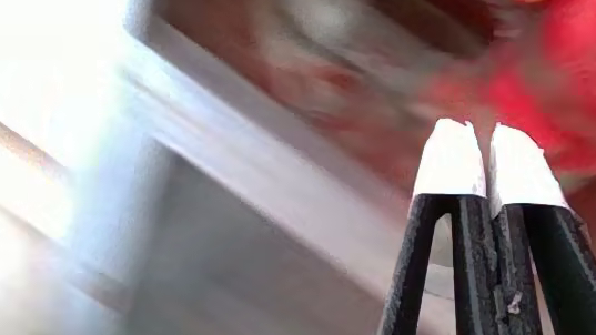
**So how far away from us is the surface at (0,216) in this picture in cm? Just the number.**
131.0

**How far back from the lens is the surface at (155,210) in cm? Just the number.**
53.8

**What distance is the surface at (2,133) from the camera at in cm? Just the number.**
116.7

**Need to know if the surface at (162,9) is further from the camera than the surface at (142,133). (yes/no)**
no

**Camera-to-surface at (114,99) range in cm? Just the number.**
44.9

